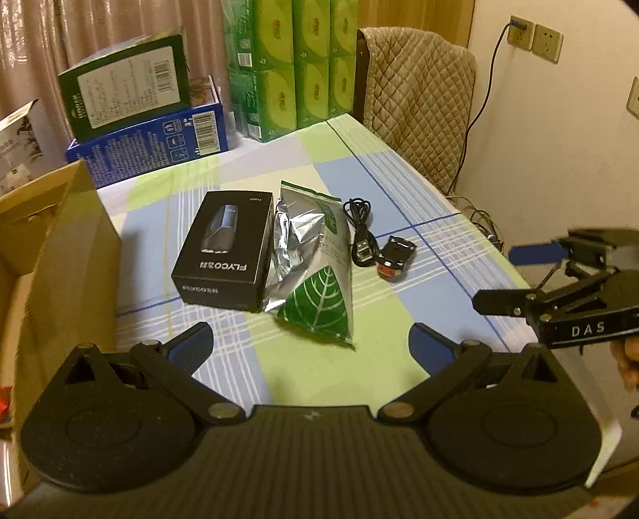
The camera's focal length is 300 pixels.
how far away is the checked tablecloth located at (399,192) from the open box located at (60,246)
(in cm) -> roughly 40.5 cm
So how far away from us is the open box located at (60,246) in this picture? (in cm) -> roughly 17.1 cm
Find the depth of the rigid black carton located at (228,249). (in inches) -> roughly 10.5 in
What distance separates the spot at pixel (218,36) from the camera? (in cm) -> roughly 101.2 cm
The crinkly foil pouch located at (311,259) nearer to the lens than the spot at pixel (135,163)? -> yes
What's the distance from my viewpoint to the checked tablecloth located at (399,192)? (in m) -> roughly 0.404 m
